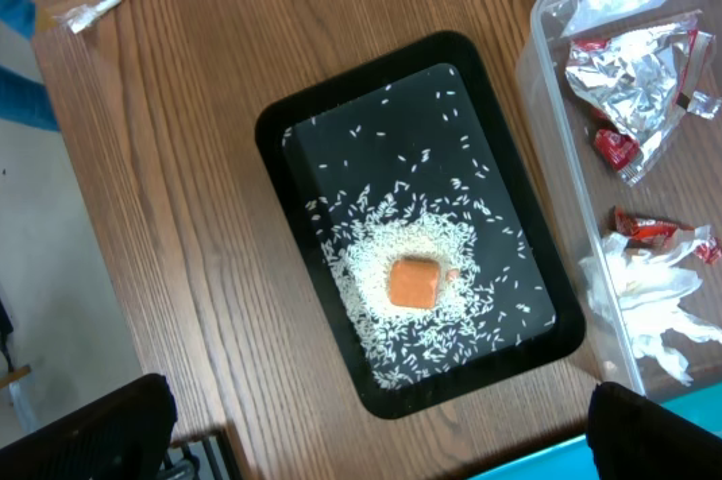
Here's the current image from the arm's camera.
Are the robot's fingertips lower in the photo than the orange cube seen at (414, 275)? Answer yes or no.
Yes.

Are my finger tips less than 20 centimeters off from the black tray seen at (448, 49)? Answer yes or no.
No.

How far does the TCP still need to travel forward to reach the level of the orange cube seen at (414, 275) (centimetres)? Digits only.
23.7

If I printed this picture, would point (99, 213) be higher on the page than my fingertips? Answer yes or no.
Yes.

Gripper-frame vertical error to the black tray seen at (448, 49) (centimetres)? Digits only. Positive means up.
5.8

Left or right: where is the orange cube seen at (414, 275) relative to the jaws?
right

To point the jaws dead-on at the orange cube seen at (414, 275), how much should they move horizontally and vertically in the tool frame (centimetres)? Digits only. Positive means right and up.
(2.7, -10.7)

